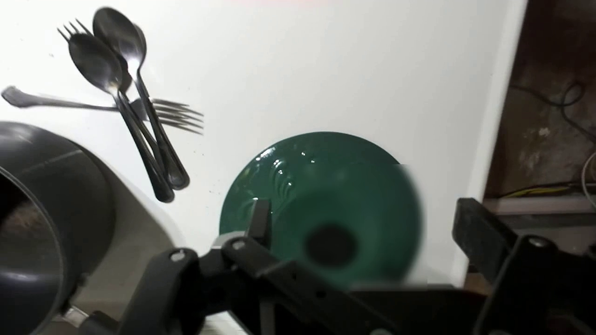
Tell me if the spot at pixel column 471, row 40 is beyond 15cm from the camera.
Yes.
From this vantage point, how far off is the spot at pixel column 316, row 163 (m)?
0.378m.
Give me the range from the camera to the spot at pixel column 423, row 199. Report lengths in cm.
40.5cm.
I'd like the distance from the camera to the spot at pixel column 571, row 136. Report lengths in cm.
134.4cm.
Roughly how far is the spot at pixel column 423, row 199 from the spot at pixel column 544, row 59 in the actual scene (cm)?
121.2cm.
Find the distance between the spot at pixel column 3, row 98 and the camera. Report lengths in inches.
13.3in.
